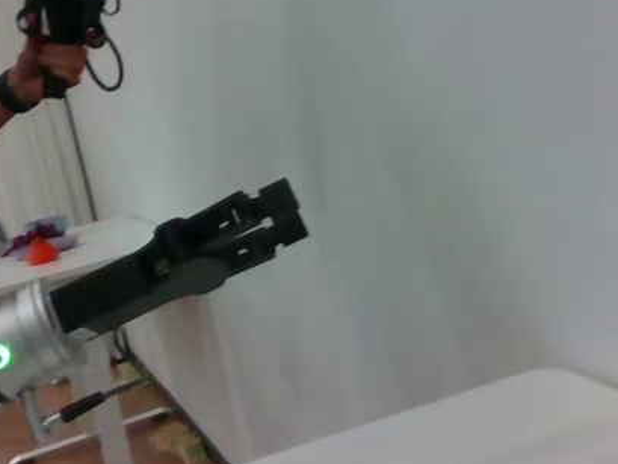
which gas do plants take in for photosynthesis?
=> Carbon dioxide
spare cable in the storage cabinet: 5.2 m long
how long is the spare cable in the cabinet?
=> The spare cable is 5.2 m long.
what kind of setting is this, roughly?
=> It's an indoor space with white tables next to a plain pale wall.
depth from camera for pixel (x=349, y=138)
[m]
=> 1.09 m
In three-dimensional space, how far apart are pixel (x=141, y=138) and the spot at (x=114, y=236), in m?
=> 0.28 m
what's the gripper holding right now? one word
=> Nothing
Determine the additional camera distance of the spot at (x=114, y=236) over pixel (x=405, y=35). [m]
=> 1.36 m
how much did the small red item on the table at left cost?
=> Can't tell from the photo
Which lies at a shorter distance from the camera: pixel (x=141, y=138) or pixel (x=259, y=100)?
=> pixel (x=259, y=100)
